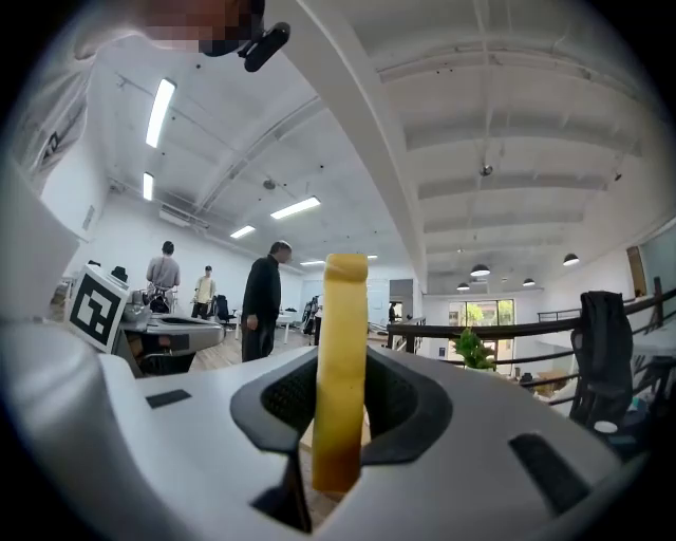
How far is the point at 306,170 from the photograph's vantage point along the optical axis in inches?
116.35

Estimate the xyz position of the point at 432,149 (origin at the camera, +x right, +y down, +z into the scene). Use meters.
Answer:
(1.615, -2.116, 2.217)

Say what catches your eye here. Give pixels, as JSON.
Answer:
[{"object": "bread", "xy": [343, 350]}]

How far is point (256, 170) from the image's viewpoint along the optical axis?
2.881 m

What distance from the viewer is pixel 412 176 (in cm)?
292.7

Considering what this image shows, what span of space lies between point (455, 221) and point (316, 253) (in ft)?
17.760

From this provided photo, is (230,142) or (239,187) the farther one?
(239,187)

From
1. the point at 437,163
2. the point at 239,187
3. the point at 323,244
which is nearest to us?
the point at 437,163

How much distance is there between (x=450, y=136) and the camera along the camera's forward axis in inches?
68.14

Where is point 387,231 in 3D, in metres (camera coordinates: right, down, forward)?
(1.538, -1.245, 5.171)

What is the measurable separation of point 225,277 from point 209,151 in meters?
4.302

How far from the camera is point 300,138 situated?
2.237 meters

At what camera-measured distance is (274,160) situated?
2.646m

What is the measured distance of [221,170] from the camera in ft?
8.441

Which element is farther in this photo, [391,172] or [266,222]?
[266,222]

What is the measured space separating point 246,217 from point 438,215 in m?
5.875

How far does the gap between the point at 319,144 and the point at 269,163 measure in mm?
1120

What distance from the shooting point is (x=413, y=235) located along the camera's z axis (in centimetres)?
211.5
